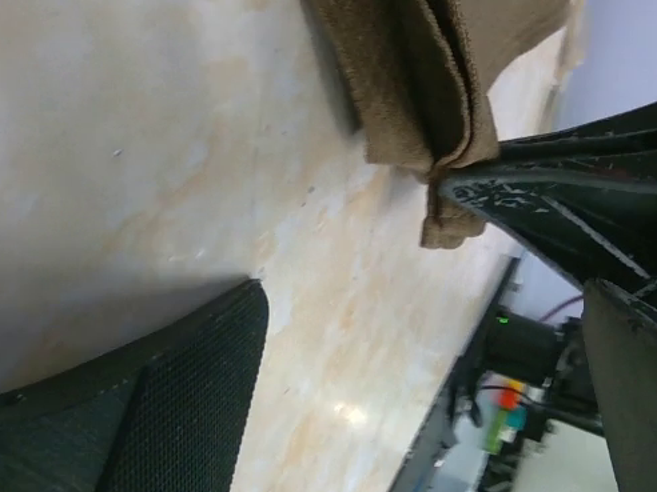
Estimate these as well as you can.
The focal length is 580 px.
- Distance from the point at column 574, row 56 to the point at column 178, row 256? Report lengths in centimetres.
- It comes to 52.0 centimetres.
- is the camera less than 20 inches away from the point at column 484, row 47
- yes
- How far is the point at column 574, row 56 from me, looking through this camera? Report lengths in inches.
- Looks like 20.8 inches.
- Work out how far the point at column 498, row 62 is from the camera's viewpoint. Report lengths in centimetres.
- The depth is 29.3 centimetres.
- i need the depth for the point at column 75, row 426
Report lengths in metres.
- I'd estimate 0.076 metres.
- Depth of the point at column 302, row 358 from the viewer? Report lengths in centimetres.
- It's 19.9 centimetres away.
